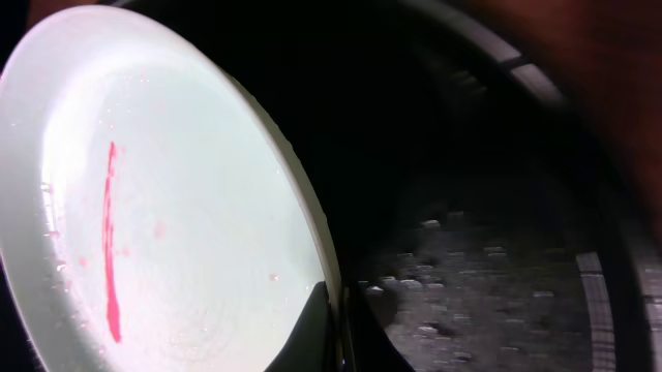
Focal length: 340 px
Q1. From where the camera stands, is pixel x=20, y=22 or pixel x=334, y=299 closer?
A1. pixel x=334, y=299

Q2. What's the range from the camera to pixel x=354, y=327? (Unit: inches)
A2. 2.8

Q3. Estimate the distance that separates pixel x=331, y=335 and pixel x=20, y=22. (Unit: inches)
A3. 10.7

